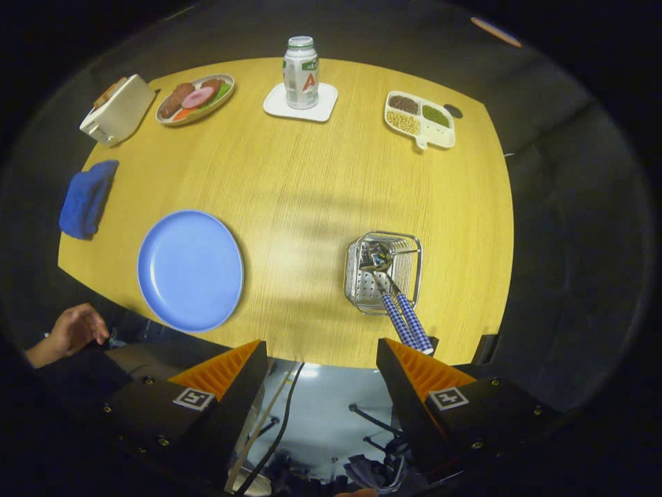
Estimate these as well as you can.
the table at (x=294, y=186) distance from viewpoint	0.344 m.
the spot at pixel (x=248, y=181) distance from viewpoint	0.339 m.
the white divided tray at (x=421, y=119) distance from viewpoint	0.372 m.
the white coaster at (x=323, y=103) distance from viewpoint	0.357 m.
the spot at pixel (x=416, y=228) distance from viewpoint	0.356 m.
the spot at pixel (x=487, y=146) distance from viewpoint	0.396 m.
